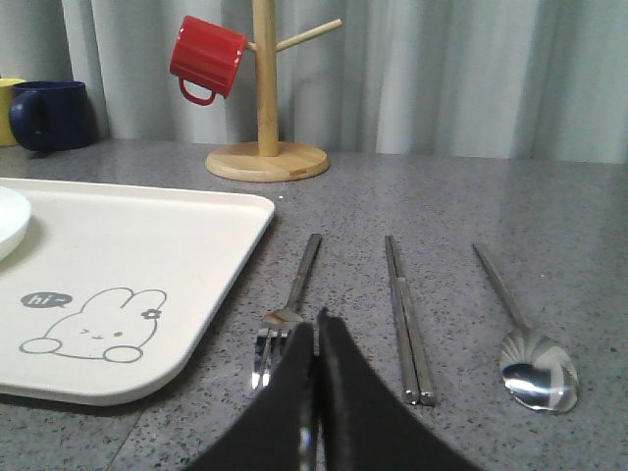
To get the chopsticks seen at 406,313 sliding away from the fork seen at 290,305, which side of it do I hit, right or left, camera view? left
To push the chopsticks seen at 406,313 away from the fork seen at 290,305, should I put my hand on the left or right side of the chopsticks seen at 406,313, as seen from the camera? left
